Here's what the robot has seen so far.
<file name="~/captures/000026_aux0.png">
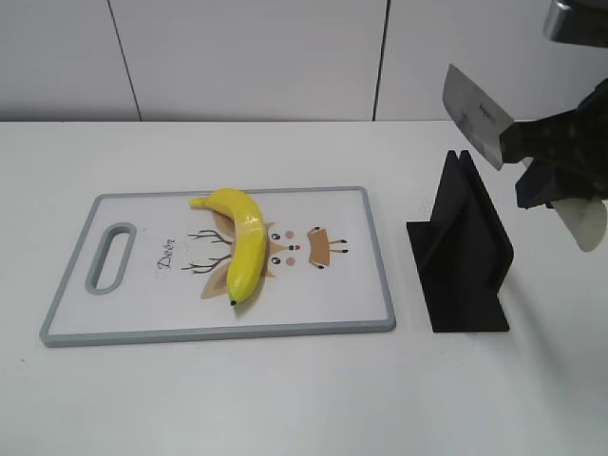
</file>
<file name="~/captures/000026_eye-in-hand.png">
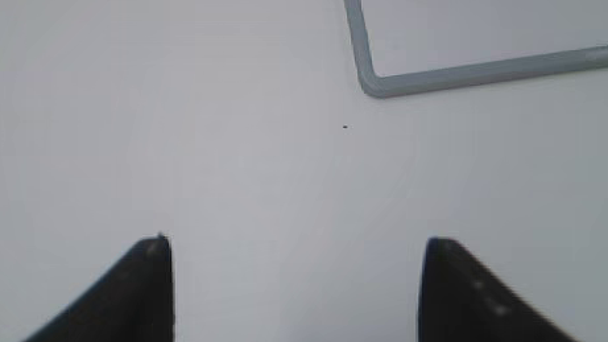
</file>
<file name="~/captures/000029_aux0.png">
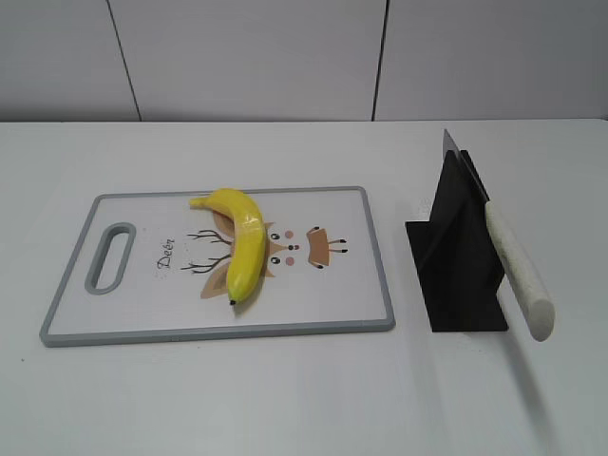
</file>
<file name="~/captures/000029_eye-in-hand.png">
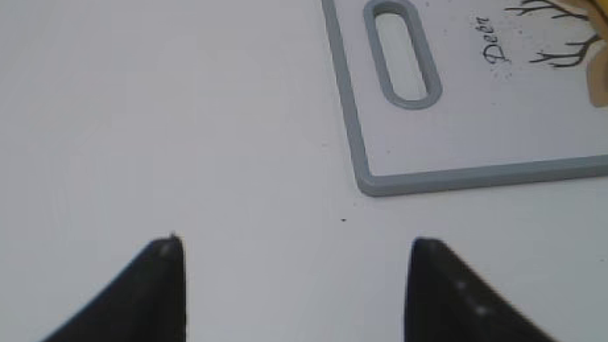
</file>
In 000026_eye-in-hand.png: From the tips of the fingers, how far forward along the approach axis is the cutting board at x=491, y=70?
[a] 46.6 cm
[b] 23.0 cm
[b] 23.0 cm
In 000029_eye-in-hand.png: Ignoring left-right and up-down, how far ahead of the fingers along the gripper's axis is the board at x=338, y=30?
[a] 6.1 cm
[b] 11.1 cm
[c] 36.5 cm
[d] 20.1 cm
[c] 36.5 cm
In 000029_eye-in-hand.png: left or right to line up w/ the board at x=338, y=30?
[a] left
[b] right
[b] right
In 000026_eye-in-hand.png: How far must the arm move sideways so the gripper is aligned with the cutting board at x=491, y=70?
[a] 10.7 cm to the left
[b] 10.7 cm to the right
[b] 10.7 cm to the right
